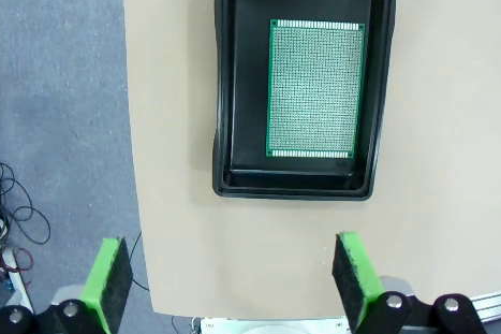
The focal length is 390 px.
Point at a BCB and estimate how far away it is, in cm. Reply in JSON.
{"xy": [315, 88], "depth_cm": 31.8}
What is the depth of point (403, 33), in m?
0.31
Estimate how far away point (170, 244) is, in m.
0.36
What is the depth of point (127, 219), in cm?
141.7
